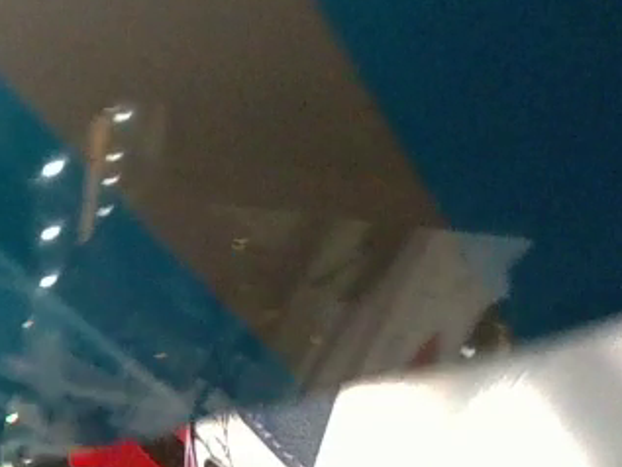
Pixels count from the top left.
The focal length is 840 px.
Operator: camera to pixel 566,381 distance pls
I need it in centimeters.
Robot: ~9.8 cm
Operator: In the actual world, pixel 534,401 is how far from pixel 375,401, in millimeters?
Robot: ~30 mm
